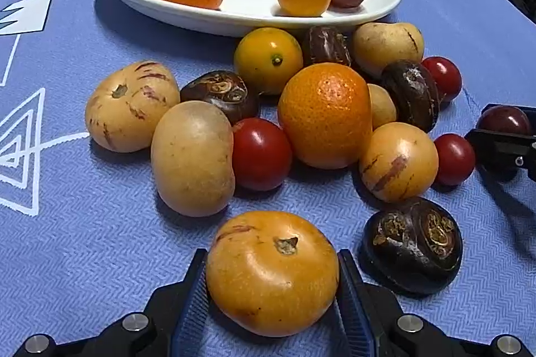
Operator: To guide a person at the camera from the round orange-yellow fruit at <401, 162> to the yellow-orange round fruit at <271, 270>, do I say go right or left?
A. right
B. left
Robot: B
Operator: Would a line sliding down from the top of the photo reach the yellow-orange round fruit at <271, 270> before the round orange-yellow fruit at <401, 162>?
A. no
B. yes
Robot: A
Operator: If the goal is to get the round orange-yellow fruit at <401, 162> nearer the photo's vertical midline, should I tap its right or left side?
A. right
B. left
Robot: A
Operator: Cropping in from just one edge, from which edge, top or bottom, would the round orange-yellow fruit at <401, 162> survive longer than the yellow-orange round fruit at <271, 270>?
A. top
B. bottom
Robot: B
